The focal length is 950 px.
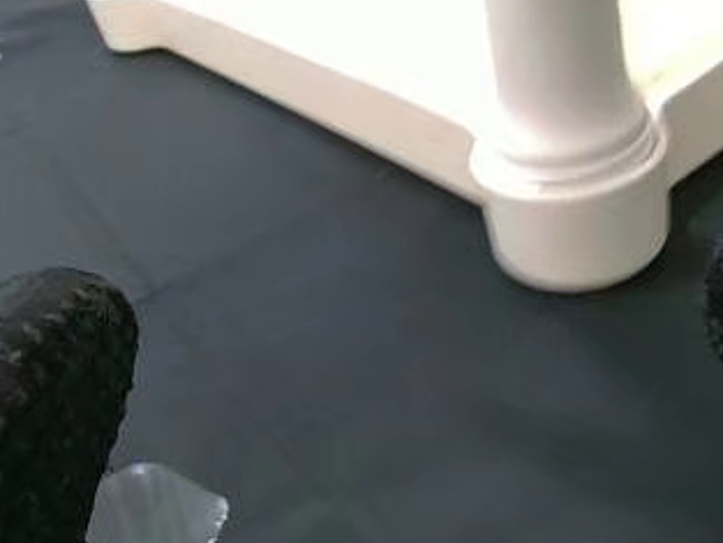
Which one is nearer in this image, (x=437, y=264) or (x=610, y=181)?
(x=610, y=181)

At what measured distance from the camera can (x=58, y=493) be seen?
8.1cm

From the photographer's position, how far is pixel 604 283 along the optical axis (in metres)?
0.28

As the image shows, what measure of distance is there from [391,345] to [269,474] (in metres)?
0.06

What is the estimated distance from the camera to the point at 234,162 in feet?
1.30

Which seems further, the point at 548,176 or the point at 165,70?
the point at 165,70

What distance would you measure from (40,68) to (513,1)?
1.255ft

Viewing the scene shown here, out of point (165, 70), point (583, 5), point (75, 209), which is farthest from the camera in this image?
point (165, 70)

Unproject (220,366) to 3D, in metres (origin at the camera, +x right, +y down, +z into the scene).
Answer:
(-0.045, 0.030, 0.298)

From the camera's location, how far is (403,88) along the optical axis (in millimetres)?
331

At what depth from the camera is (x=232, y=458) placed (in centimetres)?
26.6

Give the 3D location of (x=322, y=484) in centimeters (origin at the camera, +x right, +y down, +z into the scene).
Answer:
(-1.0, 5.6, 25.1)

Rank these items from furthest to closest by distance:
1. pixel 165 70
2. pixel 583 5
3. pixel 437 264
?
pixel 165 70, pixel 437 264, pixel 583 5

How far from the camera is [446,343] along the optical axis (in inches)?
11.08

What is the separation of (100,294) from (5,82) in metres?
0.49

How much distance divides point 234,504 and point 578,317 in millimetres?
111

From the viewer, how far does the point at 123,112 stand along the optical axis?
0.46m

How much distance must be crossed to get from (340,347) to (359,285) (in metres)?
0.03

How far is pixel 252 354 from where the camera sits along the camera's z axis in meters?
0.30

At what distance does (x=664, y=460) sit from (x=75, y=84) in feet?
1.27

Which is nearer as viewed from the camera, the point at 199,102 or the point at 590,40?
the point at 590,40

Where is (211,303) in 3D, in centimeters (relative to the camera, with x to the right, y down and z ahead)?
(-5.2, 1.1, 32.4)

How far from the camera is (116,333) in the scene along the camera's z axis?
0.10 metres
